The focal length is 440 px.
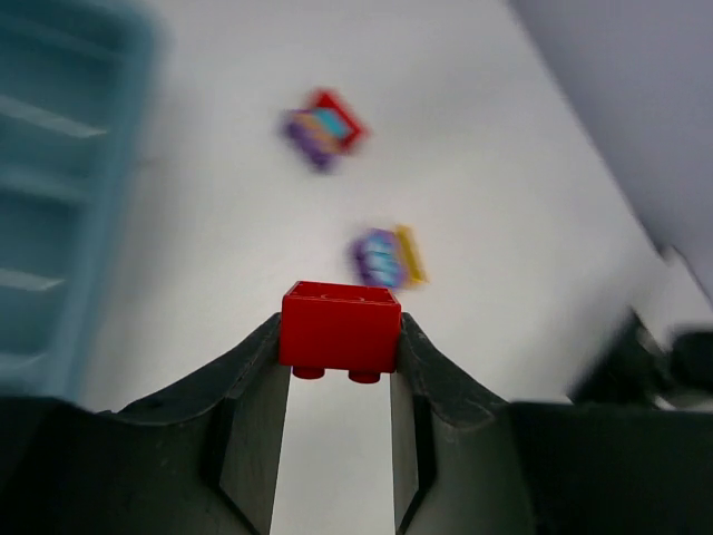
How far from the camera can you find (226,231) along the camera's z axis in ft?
1.280

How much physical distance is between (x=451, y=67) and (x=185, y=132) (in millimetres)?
381

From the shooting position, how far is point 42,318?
11.61 inches

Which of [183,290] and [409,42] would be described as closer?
[183,290]

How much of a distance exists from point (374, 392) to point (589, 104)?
59.7 centimetres

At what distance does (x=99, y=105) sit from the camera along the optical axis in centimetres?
33.1

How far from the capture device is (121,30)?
0.299m

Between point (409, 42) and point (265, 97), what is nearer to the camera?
point (265, 97)

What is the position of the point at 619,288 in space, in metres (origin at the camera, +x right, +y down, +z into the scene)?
(0.395, 0.020, 0.637)

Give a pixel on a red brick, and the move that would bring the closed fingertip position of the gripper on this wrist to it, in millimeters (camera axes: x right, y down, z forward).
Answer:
(340, 321), offset (2, -4, -28)

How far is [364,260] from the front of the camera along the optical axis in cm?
42.3

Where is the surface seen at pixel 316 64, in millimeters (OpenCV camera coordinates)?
(-40, -236, 486)

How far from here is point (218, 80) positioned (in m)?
0.426

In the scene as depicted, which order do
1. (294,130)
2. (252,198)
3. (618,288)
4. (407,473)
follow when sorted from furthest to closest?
(618,288)
(294,130)
(252,198)
(407,473)

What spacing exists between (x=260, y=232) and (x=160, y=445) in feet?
1.197

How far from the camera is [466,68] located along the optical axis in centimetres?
60.6

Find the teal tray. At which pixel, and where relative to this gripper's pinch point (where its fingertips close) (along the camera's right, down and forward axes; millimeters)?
(56, 201), offset (-198, -67, 147)

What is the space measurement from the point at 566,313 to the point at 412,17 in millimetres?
446

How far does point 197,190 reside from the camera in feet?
1.274
